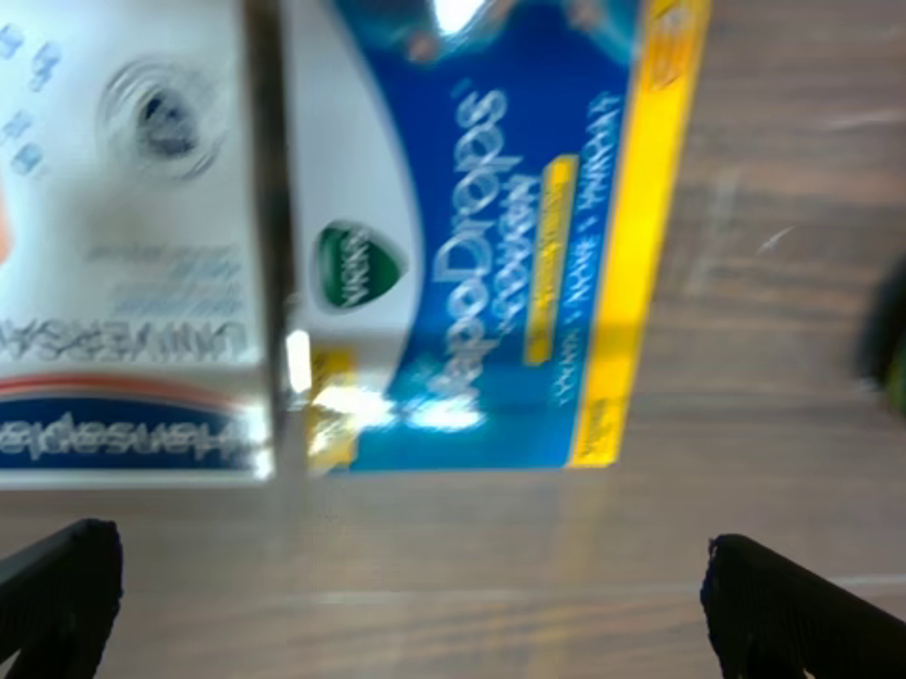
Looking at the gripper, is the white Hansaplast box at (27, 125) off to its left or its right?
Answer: Left
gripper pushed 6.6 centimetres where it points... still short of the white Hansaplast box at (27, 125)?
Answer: No
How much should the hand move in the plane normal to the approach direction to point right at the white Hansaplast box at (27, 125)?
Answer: Left by 6.7 centimetres, then up by 5.9 centimetres
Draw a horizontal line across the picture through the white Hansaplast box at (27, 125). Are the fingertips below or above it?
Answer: Below
